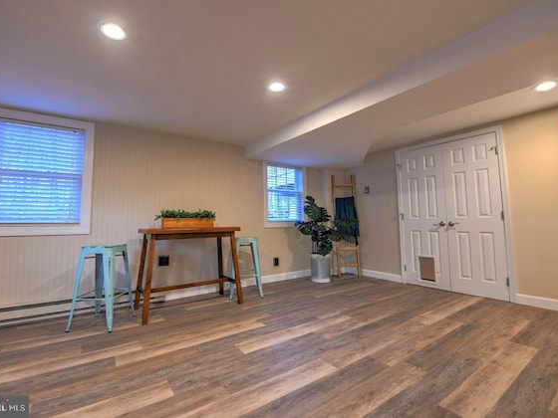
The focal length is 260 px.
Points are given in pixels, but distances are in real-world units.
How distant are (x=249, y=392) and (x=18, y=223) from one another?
271cm

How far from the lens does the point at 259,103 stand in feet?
8.20

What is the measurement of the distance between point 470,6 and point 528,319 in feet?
8.55

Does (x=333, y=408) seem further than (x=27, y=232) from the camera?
No

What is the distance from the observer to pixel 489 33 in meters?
1.55

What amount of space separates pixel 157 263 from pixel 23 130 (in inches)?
73.1

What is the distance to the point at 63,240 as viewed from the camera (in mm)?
2676

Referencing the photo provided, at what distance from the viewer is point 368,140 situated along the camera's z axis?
3155 mm

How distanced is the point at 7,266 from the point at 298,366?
2803 millimetres

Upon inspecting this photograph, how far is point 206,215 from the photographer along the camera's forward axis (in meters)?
3.00

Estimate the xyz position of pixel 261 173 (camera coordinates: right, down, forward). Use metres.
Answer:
(-0.27, -0.55, 4.04)

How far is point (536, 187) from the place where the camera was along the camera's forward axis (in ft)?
9.04

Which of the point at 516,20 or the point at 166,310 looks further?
the point at 166,310

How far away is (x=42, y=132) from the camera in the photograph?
2.65m

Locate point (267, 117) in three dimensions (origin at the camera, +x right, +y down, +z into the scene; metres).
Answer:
(-0.12, -1.00, 2.87)

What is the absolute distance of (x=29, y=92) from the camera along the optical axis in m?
2.21

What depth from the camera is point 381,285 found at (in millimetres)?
3736

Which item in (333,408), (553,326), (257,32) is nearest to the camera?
(333,408)

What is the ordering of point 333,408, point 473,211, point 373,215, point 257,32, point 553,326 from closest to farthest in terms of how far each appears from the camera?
point 333,408 < point 257,32 < point 553,326 < point 473,211 < point 373,215

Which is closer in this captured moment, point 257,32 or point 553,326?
point 257,32

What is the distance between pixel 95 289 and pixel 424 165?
168 inches

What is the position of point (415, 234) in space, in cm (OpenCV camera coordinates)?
(198, 37, 378)

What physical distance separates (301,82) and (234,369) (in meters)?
2.15
